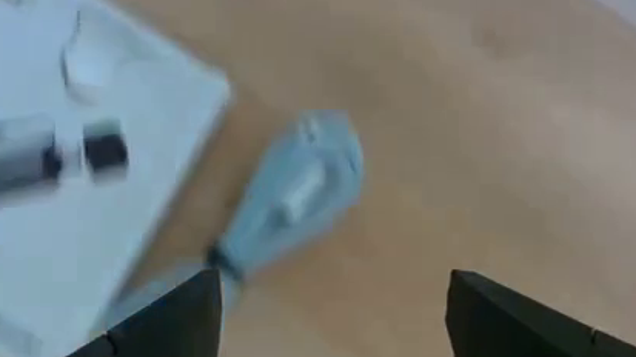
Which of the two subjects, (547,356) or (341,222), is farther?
(341,222)

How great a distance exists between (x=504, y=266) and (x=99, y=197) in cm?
12.0

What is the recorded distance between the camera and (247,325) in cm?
15.9

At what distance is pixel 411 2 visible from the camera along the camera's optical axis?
0.491 ft

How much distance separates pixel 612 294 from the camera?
0.475ft

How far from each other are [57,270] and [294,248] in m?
0.072

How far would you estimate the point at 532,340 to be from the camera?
0.250ft

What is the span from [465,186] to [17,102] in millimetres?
129

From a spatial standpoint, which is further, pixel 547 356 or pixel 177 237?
pixel 177 237

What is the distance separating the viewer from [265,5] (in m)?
0.155

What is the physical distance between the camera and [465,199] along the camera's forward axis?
0.490 feet

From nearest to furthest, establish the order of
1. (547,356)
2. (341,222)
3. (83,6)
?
(547,356) < (83,6) < (341,222)

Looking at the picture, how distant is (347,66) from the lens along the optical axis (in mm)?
152

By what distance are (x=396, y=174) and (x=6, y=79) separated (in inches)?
4.43

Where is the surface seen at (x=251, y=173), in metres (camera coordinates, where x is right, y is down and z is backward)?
(-0.021, -0.001, -0.156)

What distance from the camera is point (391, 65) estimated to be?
0.495 feet

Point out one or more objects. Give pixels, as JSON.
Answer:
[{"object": "small pale blue bundled cable", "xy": [291, 194]}]

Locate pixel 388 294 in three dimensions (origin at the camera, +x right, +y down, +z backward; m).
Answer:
(0.022, 0.036, -0.153)
